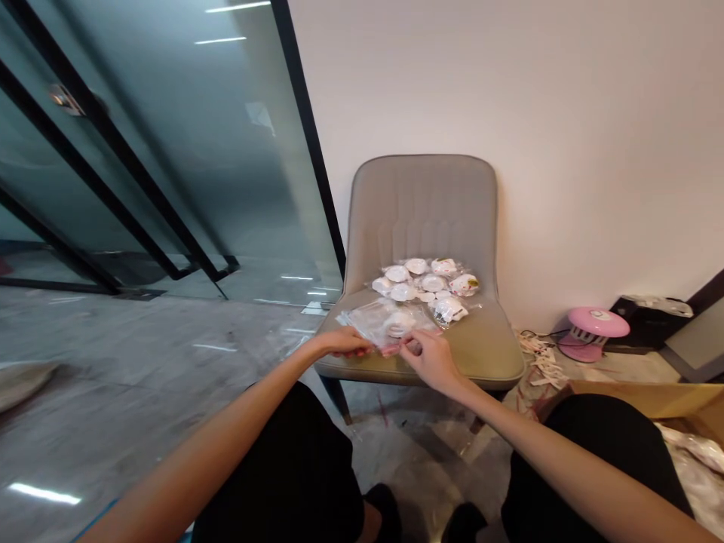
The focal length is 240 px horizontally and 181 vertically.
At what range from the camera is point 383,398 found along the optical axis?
850mm

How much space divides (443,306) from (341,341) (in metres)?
0.294

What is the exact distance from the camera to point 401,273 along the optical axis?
65.0cm

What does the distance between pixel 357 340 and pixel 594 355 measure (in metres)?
1.049

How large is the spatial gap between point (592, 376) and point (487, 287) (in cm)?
74.5

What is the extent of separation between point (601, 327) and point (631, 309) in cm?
16.2

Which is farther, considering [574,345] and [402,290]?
[574,345]

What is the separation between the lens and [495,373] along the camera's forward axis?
1.345 ft

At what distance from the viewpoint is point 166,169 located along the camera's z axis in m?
0.973

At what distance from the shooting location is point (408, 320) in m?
0.539

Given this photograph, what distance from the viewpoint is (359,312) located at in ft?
2.120

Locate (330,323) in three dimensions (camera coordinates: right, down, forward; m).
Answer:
(-0.075, 0.172, 0.619)

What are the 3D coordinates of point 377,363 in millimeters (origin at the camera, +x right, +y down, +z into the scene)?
(34, 251, 497)

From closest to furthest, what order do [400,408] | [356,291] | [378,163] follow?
[378,163] < [356,291] < [400,408]

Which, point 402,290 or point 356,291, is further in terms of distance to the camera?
point 356,291

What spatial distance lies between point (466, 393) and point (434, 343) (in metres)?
0.098

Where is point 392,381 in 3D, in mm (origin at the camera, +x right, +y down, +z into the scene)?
(65, 305, 498)

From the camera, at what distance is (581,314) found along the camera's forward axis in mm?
774

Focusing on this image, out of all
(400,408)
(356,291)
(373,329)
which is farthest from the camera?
(400,408)

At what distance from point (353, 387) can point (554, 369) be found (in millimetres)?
765

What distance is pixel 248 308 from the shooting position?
1.488 meters

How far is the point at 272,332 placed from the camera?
1.265m

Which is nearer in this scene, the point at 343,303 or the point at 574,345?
the point at 343,303
